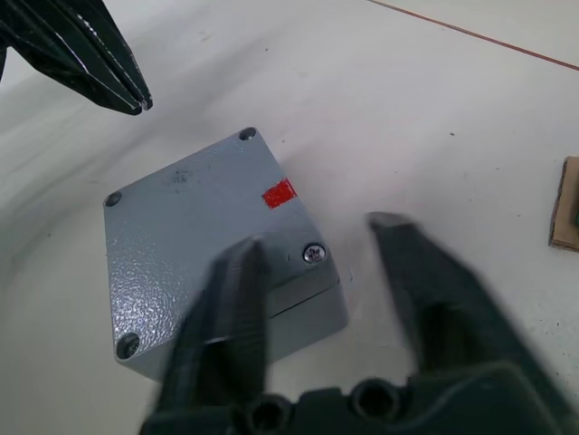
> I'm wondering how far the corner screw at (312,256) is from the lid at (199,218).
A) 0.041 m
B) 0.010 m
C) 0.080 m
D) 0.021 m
A
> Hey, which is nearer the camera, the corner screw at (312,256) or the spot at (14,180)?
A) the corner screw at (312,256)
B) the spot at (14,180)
A
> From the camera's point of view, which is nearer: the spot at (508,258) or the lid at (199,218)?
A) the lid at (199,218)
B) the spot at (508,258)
A
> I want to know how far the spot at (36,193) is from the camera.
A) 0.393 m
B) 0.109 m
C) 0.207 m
C
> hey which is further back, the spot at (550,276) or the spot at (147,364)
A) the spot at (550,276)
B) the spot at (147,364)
A
